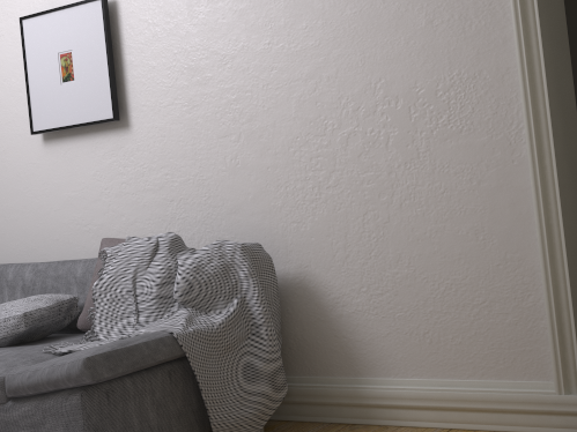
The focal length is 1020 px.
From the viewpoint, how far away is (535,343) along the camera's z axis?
364cm

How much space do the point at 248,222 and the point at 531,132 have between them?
1.34 meters

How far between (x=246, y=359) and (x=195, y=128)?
1114 millimetres

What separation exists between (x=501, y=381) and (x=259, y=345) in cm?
90

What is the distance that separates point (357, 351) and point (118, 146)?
4.99 feet

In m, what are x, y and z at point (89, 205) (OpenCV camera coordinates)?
(-0.94, -0.05, 4.89)

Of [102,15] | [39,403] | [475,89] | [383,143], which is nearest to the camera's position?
[39,403]

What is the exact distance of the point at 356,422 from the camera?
409 centimetres

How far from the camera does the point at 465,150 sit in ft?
12.2

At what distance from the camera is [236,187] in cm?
437

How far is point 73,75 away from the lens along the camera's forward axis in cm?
479

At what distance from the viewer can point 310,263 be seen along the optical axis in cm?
418

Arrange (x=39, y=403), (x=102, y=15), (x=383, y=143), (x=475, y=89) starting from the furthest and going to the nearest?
(x=102, y=15) → (x=383, y=143) → (x=475, y=89) → (x=39, y=403)

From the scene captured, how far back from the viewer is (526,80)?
11.6 ft

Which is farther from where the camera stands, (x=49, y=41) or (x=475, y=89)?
(x=49, y=41)

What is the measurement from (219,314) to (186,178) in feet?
2.77

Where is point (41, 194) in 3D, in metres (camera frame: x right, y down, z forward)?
(-1.22, -0.11, 5.09)

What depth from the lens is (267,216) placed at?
428 cm

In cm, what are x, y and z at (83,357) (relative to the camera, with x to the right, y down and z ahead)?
(-65, 45, 334)

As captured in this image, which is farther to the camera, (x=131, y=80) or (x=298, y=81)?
(x=131, y=80)

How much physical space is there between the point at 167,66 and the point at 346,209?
111 cm

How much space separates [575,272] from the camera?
359cm

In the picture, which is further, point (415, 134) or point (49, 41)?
point (49, 41)
